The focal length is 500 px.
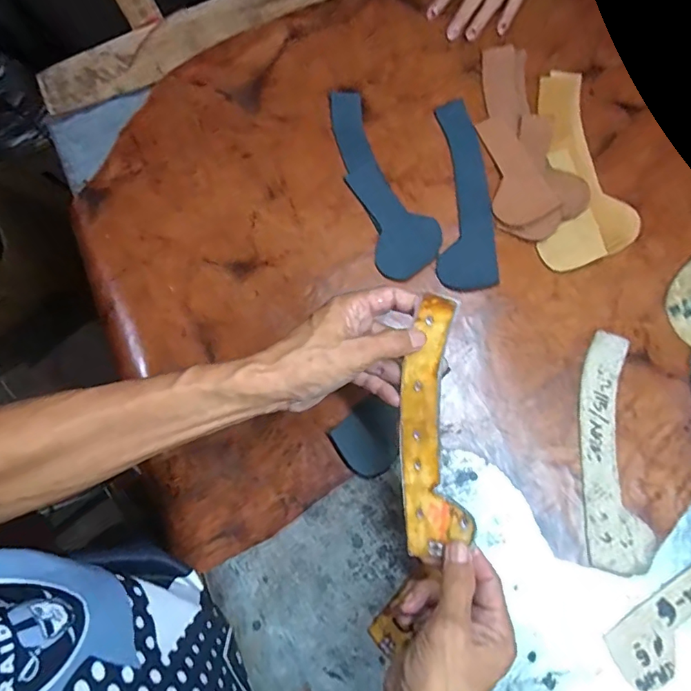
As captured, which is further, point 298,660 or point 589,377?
point 589,377

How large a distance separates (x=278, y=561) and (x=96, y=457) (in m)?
0.189

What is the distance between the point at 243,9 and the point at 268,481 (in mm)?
538

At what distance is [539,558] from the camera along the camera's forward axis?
0.432 metres

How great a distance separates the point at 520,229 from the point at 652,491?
0.878 ft

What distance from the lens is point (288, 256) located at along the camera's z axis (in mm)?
511

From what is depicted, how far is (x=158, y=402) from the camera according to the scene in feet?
1.100

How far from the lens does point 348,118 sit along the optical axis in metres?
0.536

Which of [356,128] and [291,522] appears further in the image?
[356,128]

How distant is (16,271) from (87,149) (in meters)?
0.939

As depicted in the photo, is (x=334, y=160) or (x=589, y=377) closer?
(x=589, y=377)

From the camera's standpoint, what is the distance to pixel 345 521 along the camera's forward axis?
44.7 centimetres

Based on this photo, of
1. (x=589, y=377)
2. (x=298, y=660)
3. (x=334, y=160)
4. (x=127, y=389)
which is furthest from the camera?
(x=334, y=160)

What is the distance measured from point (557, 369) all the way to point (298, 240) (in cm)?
28.5

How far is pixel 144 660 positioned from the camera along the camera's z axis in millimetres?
298

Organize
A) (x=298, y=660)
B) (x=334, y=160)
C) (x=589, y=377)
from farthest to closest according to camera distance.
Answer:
1. (x=334, y=160)
2. (x=589, y=377)
3. (x=298, y=660)

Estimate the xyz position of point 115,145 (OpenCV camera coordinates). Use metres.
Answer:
(-0.249, -0.217, 0.541)

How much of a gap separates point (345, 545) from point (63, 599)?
0.237 meters

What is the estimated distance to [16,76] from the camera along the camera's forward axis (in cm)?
115.8

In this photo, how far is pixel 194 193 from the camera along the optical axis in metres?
0.527

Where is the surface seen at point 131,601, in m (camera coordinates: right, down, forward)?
(-0.136, 0.162, 0.317)

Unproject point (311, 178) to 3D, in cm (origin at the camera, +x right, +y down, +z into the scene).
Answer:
(-3.6, -17.7, 52.7)

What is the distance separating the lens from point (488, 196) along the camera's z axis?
508mm
